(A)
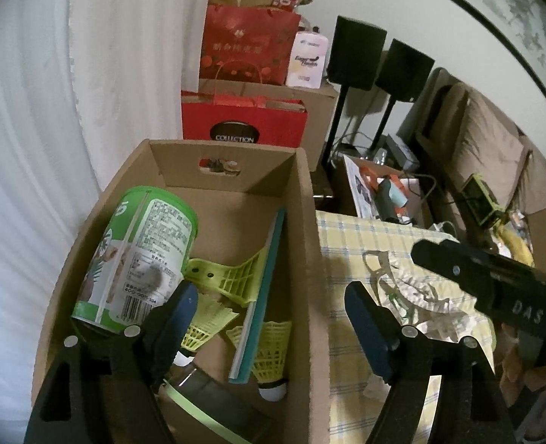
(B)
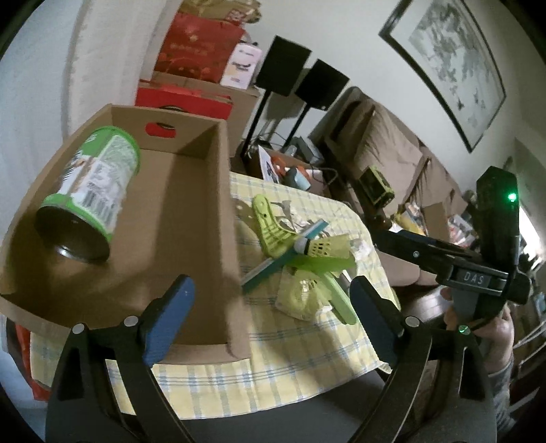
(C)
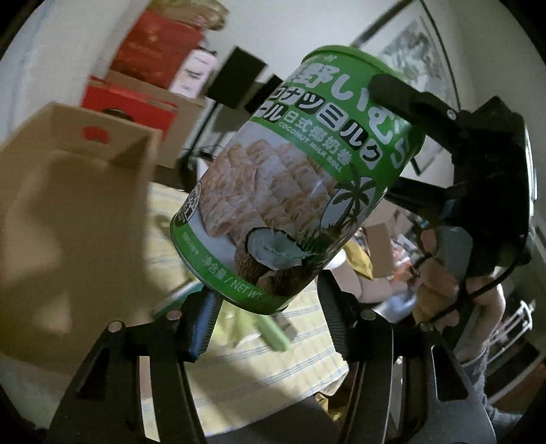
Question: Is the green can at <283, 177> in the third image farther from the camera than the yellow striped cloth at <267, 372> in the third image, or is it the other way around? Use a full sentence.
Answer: Seen from the camera, of the green can at <283, 177> in the third image and the yellow striped cloth at <267, 372> in the third image the further one is the yellow striped cloth.

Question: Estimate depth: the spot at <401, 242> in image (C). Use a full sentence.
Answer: The range from the camera to the spot at <401, 242> in image (C) is 182.4 cm.

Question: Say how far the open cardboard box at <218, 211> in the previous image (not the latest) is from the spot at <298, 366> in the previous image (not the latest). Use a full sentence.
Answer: The actual distance between the open cardboard box at <218, 211> in the previous image (not the latest) and the spot at <298, 366> in the previous image (not the latest) is close to 20.4 cm.

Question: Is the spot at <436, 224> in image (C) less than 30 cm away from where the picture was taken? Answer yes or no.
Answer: yes

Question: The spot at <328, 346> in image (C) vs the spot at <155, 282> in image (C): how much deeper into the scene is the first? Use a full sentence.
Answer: The difference in camera distance, the spot at <328, 346> in image (C) minus the spot at <155, 282> in image (C), is 10.8 cm.

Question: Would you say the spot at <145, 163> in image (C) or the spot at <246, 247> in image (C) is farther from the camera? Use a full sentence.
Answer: Ranking the spot at <145, 163> in image (C) and the spot at <246, 247> in image (C) by depth, the farther comes out as the spot at <145, 163> in image (C).

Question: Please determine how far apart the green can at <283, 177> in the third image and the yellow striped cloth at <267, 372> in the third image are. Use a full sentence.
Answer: Measured point to point, the green can at <283, 177> in the third image and the yellow striped cloth at <267, 372> in the third image are 26.8 cm apart.

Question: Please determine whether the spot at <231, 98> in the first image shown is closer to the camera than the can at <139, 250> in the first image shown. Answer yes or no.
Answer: no

